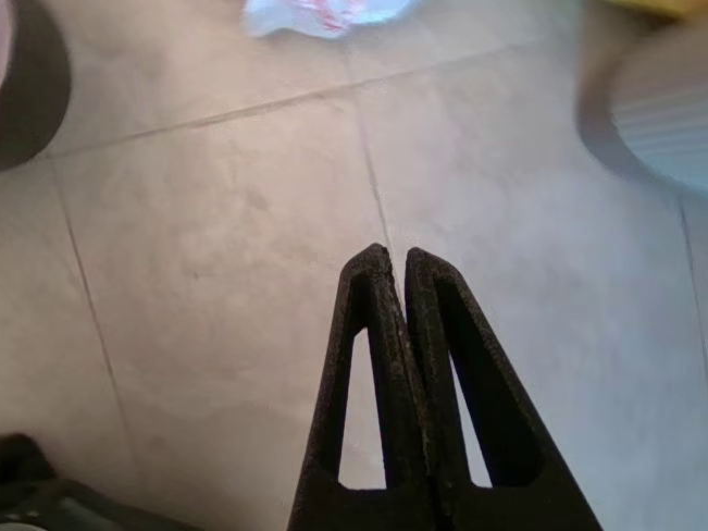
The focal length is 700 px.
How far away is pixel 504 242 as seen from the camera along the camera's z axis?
713mm

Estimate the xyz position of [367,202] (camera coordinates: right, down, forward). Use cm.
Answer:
(1.3, -6.2, 70.2)

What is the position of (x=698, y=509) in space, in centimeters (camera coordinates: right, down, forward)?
(36.8, 26.1, 72.6)

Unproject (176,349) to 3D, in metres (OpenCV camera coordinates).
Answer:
(-0.179, 0.085, 0.699)

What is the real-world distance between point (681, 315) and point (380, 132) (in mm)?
368

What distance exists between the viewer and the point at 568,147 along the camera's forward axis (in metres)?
0.706

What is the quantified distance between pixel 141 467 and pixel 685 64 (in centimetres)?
60.8

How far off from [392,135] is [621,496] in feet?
1.476

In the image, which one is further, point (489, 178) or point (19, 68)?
point (489, 178)

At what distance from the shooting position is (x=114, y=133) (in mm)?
679

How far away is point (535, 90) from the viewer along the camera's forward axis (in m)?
0.699

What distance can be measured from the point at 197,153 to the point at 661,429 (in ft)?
1.818

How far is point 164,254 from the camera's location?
69.1 cm

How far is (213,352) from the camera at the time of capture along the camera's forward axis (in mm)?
704

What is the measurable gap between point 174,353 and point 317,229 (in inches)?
7.53

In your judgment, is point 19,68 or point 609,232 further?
point 609,232

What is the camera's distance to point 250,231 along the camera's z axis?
2.285 feet

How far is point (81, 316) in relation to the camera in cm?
68.8

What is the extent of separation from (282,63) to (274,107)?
0.138ft

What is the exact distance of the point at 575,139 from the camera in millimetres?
706
